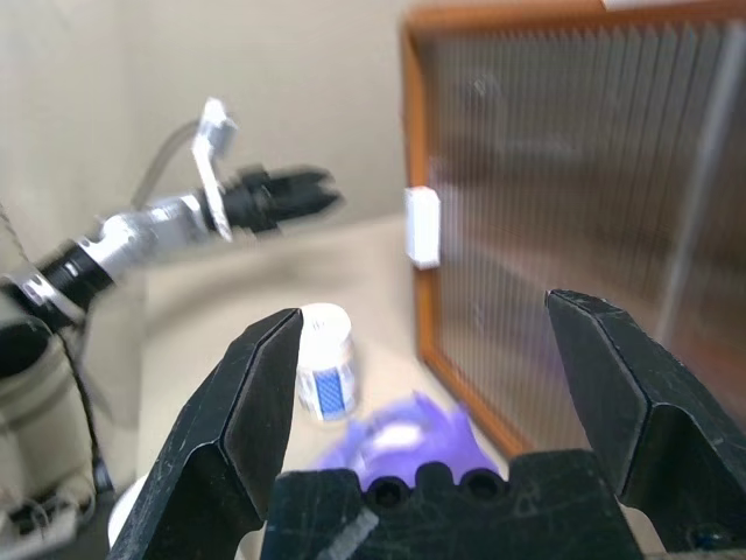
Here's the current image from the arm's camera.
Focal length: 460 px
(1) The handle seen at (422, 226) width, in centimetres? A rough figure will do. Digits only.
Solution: 3
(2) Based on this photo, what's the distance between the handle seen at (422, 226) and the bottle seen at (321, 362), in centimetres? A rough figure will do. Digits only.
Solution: 13
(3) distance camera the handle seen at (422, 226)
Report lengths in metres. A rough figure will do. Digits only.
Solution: 0.36
